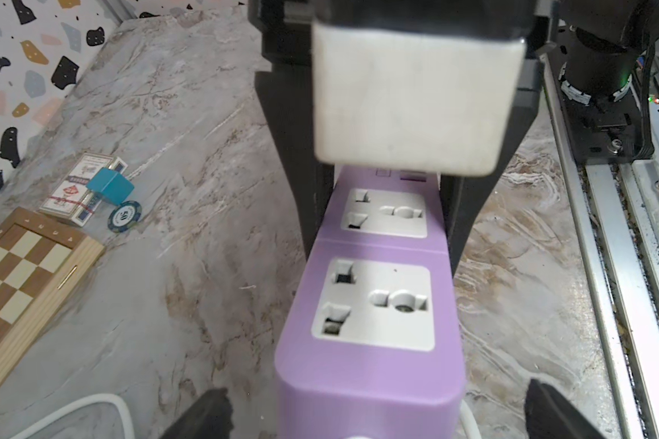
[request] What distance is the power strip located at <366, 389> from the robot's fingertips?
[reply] approximately 2.7 centimetres
